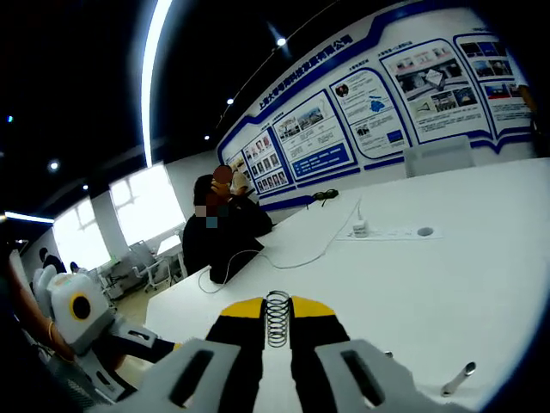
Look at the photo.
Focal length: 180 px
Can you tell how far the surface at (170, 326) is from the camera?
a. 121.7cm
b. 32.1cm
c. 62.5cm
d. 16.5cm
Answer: b
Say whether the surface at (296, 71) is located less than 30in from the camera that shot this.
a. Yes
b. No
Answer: b
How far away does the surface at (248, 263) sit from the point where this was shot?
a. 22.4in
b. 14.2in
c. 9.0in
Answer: a
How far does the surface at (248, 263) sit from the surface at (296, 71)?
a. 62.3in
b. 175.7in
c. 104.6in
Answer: c
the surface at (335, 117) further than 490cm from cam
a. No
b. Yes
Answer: a
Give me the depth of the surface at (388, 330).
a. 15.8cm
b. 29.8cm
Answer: a
